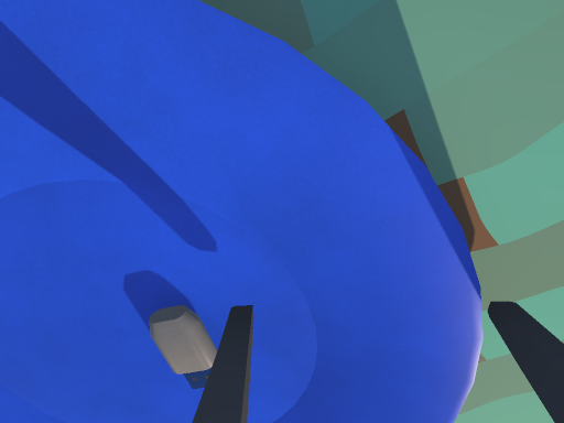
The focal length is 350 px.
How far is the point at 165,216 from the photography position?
10.8cm

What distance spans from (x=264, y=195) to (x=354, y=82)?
38mm

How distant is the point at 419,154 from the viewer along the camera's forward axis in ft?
0.325

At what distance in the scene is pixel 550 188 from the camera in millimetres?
102

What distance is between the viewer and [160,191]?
0.104m

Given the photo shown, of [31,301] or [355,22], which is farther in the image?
[31,301]

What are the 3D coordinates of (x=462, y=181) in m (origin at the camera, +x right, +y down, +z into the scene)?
(0.053, -0.009, 0.102)

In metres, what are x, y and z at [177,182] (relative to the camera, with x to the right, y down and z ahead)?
(-0.030, -0.008, 0.100)

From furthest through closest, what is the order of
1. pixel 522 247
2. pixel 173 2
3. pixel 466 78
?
pixel 522 247, pixel 466 78, pixel 173 2

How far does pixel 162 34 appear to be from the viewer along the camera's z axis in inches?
2.86

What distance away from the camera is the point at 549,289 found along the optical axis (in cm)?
11.9

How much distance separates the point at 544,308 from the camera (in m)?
0.123

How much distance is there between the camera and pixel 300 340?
0.429ft

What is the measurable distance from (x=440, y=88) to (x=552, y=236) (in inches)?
2.44

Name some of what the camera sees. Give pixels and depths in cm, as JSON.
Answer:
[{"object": "USB stick", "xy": [184, 343], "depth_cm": 12.1}, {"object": "plate", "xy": [213, 220], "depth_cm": 10.8}]

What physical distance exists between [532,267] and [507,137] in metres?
0.048

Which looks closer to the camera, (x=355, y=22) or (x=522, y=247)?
(x=355, y=22)
